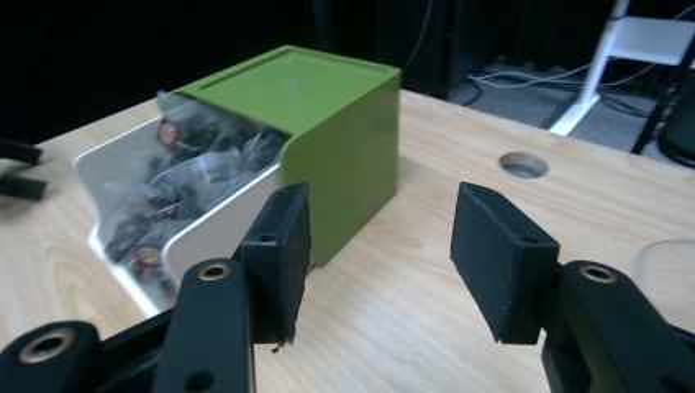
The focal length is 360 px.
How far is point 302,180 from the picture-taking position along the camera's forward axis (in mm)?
235

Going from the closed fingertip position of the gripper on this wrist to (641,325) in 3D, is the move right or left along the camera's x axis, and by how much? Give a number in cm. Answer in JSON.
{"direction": "right", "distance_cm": 3.6}

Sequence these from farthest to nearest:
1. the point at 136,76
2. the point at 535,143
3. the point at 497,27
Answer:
the point at 497,27 > the point at 136,76 > the point at 535,143

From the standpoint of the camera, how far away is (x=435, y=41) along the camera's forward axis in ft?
4.94

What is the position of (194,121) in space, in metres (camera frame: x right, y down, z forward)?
(-0.115, -0.056, 0.267)

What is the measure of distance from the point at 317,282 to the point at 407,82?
5.012ft

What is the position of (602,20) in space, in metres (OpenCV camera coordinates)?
(1.181, -0.813, 1.634)

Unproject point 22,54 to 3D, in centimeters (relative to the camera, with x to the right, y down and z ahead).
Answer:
(-67.1, -29.2, 73.3)

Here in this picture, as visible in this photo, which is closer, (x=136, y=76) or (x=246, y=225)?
(x=246, y=225)

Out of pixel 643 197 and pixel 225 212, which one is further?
pixel 643 197

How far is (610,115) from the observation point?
60.10 inches

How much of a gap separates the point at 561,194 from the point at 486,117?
0.16 metres

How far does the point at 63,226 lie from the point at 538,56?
217.1 centimetres

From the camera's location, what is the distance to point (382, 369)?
0.23 meters

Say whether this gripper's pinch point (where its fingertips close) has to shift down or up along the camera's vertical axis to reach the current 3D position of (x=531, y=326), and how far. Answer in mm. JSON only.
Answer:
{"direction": "down", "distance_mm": 22}

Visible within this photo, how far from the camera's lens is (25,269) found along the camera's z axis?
325mm

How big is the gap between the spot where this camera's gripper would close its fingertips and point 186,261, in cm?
12.5

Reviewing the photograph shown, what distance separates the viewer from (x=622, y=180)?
355mm

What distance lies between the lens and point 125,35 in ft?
2.91

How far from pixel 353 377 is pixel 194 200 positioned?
16.3cm

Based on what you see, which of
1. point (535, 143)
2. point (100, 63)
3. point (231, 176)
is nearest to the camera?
point (231, 176)

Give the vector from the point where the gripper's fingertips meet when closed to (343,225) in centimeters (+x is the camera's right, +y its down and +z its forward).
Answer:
(-1.2, 1.8, 18.9)

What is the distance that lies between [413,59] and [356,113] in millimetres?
1466

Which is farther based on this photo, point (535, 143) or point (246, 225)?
point (535, 143)

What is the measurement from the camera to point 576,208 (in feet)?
1.08

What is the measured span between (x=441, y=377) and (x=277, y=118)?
7.85 inches

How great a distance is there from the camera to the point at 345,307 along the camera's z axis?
0.27m
